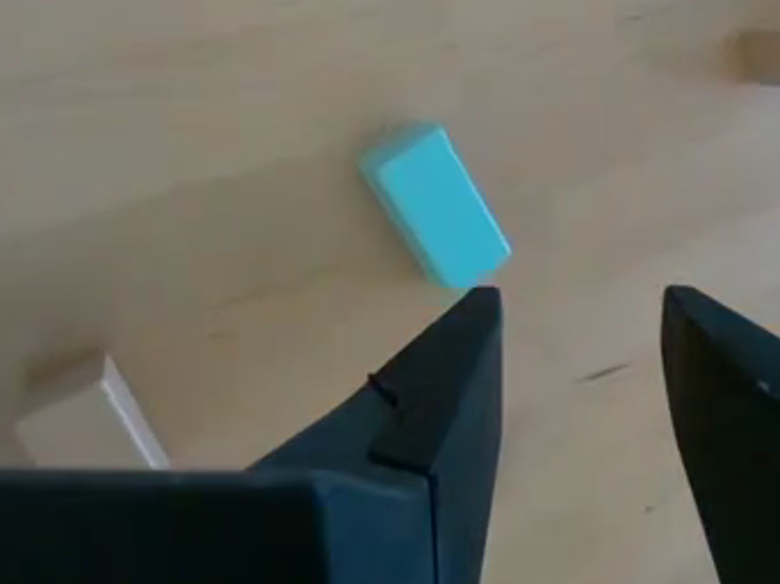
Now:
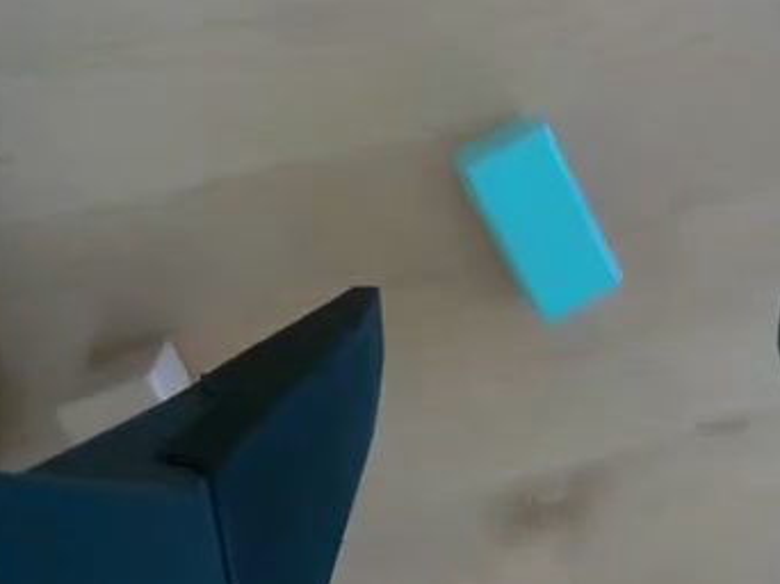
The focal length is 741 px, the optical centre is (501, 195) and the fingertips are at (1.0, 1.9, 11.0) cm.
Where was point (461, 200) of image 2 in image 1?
[369, 198]
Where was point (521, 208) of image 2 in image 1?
[424, 199]
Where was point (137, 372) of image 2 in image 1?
[88, 384]
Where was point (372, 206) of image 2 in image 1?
[287, 210]
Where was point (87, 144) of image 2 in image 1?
[12, 175]
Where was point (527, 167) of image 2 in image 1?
[428, 165]
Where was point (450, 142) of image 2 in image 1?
[353, 149]
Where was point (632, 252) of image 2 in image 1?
[518, 228]
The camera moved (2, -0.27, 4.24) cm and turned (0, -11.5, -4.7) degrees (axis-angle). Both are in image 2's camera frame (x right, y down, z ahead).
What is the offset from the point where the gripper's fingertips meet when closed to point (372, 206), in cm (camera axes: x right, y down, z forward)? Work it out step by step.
Same point in image 1: (287, 210)
Lens distortion: small
Without the rotation = (287, 210) rotated by (0, 11.5, 4.7) degrees = (441, 198)
Parallax in x = 441 - 372 = 69 px
Pixels from centre = 441 - 501 = -60 px
Depth = (focal length · move right - pixels from centre · move ahead) / parallax = (741 · 2 - (-60) · 4.24) / 69 = (1482 - (-254.4)) / 69 = 1736.4 / 69 = 25.2 cm
Right of the camera = (x - centre x) · depth / focal length = (372 - 501) · 25.2 / 741 = -4.4 cm
Down from the camera = (y - centre y) · depth / focal length = (206 - 195) · 25.2 / 741 = 0.4 cm
From the fingertips = (right, down, depth) - fingertips = (-4.4, 0.4, 25.2) - (1.0, 1.9, 11.0) = (-5.4, -1.5, 14.2) cm
Between the fingers? no
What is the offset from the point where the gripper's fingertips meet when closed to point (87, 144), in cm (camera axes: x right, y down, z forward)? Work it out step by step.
Same point in image 1: (12, 175)
Lens distortion: small
Without the rotation = (12, 175) rotated by (0, 11.5, 4.7) degrees = (205, 147)
Parallax in x = 205 - 87 = 118 px
Pixels from centre = 205 - 501 = -296 px
Depth = (focal length · move right - pixels from centre · move ahead) / parallax = (741 · 2 - (-296) · 4.24) / 118 = (1482 - (-1255.04)) / 118 = 2737.04 / 118 = 23.2 cm
Right of the camera = (x - centre x) · depth / focal length = (87 - 501) · 23.2 / 741 = -13.0 cm
Down from the camera = (y - centre y) · depth / focal length = (144 - 195) · 23.2 / 741 = -1.6 cm
From the fingertips = (right, down, depth) - fingertips = (-13.0, -1.6, 23.2) - (1.0, 1.9, 11.0) = (-14.0, -3.5, 12.2) cm
Between the fingers? no
